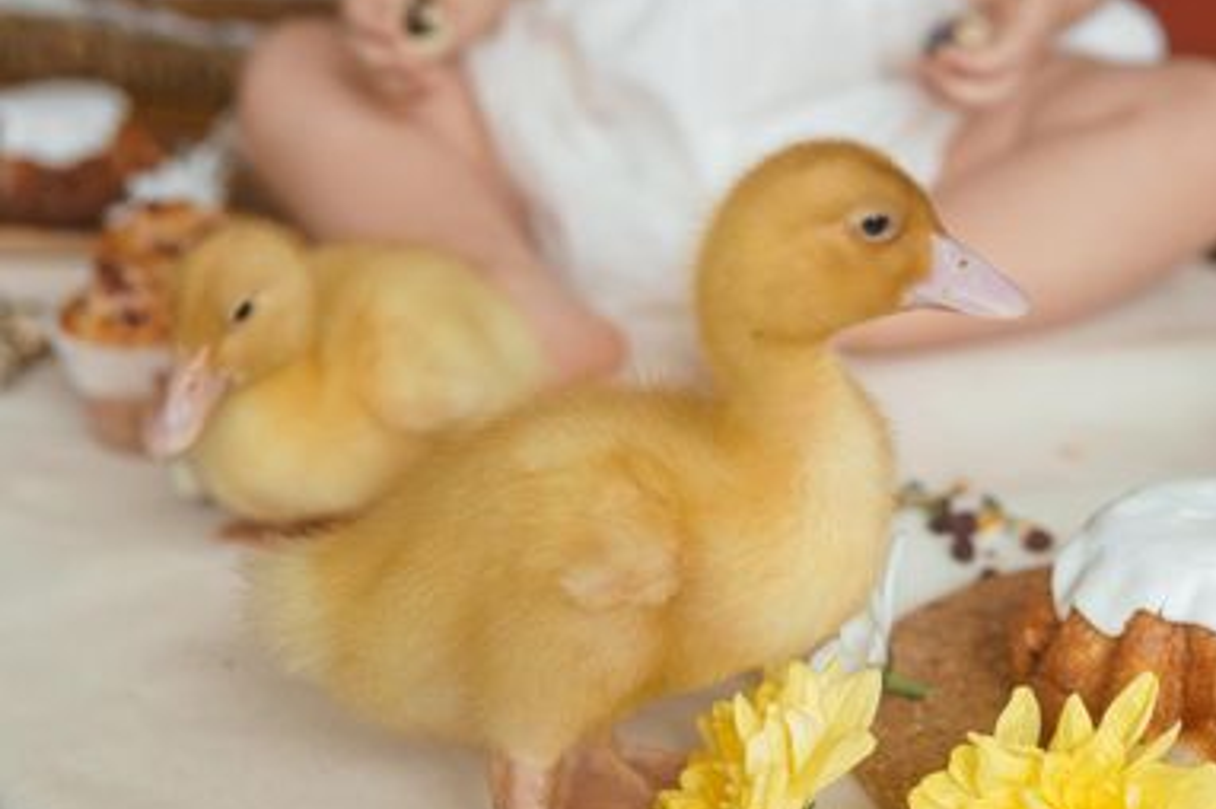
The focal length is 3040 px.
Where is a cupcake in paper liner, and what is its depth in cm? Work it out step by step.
Pixel: (116, 351)
Endpoints: (116, 265), (116, 447)
Apparent size = 447 - 265 = 182 px
Actual size: about 5.2 cm
Depth = focal length * actual size / apparent size = 3040 * 5.2 / 182 = 86.9 cm
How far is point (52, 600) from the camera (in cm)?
79.2
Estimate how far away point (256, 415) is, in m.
0.78
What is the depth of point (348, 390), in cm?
77.5
